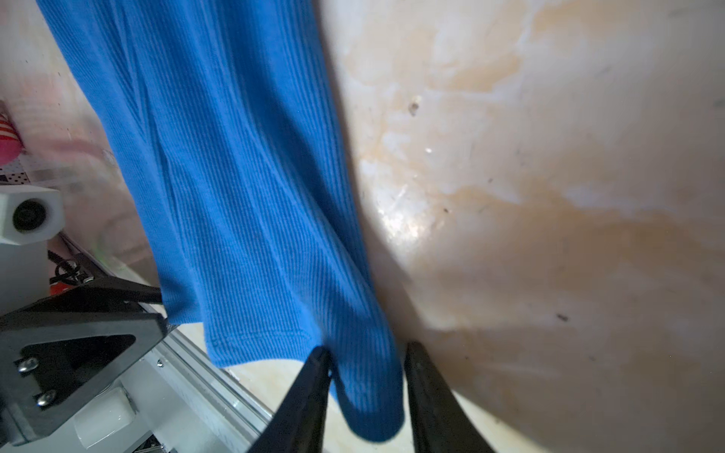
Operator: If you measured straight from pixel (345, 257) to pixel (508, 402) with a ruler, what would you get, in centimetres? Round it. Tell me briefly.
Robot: Estimated: 7 centimeters.
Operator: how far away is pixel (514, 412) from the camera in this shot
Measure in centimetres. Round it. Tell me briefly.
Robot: I'd say 8 centimeters.
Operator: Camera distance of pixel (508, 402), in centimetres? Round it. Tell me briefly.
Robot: That's 8 centimeters.
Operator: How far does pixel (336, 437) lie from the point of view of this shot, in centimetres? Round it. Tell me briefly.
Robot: Roughly 15 centimeters.
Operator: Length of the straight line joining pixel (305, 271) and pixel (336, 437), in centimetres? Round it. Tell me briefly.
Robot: It's about 12 centimeters.
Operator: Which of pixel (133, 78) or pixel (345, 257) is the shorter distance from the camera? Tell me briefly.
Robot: That would be pixel (345, 257).
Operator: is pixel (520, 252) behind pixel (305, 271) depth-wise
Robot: Nope
